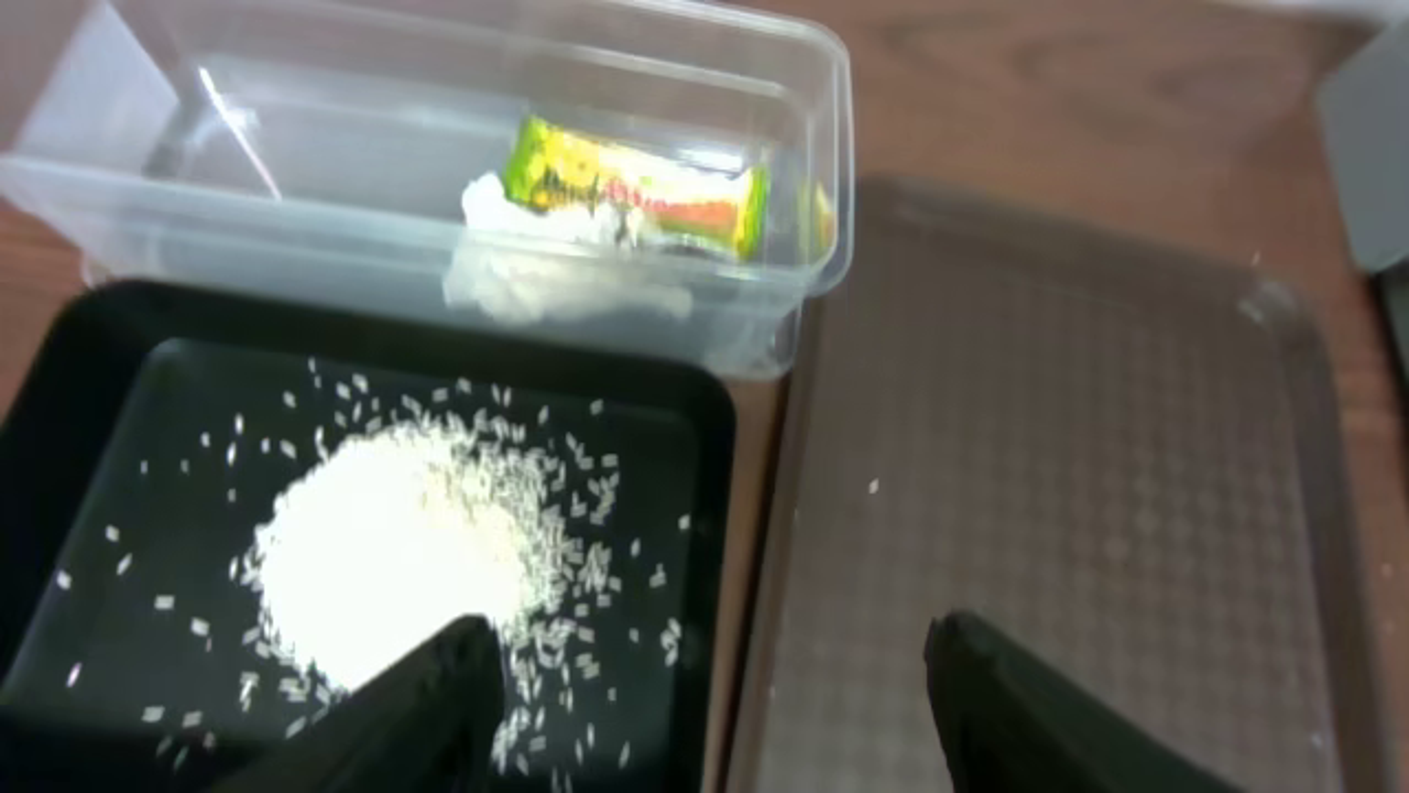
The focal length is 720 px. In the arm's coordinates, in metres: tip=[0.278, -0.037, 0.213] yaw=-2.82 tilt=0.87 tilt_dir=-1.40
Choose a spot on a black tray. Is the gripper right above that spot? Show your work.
Black tray: at (168, 360)
Where the gripper would land: (612, 682)
Error right in the image ~ -0.203 m
Error up in the image ~ 0.131 m
Image right, in the arm's axes = (cos(yaw), sin(yaw)) = (cos(-2.82), sin(-2.82)) = (-0.949, -0.316)
Image up, in the arm's axes = (-sin(yaw), cos(yaw)) = (0.316, -0.949)
Move = error right * image right + error up * image up = -0.203 * (-0.949, -0.316) + 0.131 * (0.316, -0.949) = (0.234, -0.060) m
Target = tip + move = (0.278, -0.037) + (0.234, -0.060) = (0.512, -0.097) m
Distance to move = sqrt(0.234**2 + (-0.060)**2) = 0.242 m
Lined up (within 0.02 m)? 0.242 >= 0.02, so no
